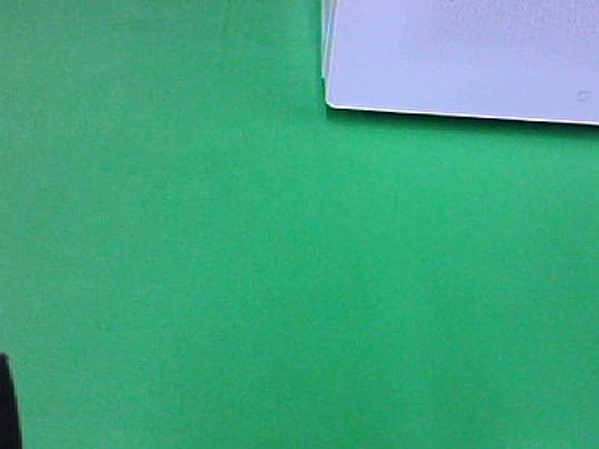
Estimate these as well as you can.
the spot at pixel x=582, y=169 observed depth: 0.484 m
the green table near x=230, y=336 to the spot at pixel x=582, y=169 straight line: 0.246 m
which farther the green table near x=230, y=336 or the spot at pixel x=249, y=104: the spot at pixel x=249, y=104
3D dist the spot at pixel x=125, y=309 to the spot at pixel x=249, y=104: 0.173 m
dist the spot at pixel x=298, y=117 to the spot at pixel x=273, y=413: 0.211 m
depth order the spot at pixel x=125, y=309 vs the spot at pixel x=298, y=117 - farther: the spot at pixel x=298, y=117
dist the spot at pixel x=421, y=369 to the spot at pixel x=218, y=307: 0.112 m
